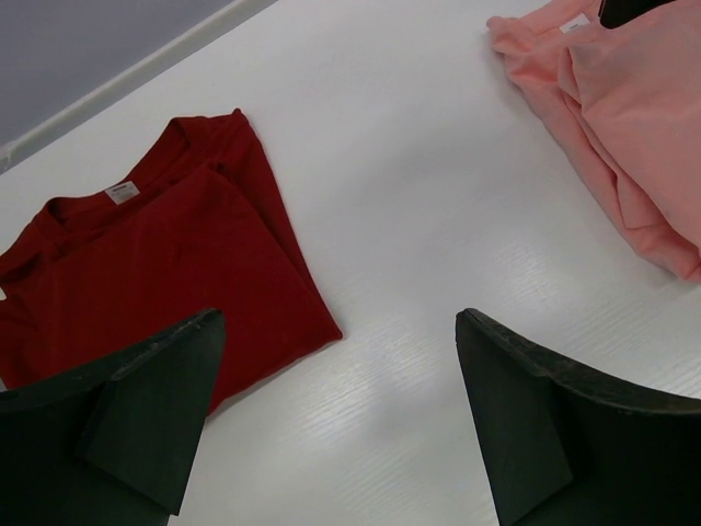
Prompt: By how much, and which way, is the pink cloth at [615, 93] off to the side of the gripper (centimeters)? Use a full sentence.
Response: Measured left/right from the fingertips, the pink cloth sits 20.2 cm right.

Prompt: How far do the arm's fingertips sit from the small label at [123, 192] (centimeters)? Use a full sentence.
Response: The distance separating the small label at [123, 192] from the fingertips is 34.2 cm.

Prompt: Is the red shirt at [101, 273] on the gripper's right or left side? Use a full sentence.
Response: With respect to the fingers, the red shirt is located on the left.

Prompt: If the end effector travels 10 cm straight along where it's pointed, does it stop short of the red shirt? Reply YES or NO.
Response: YES

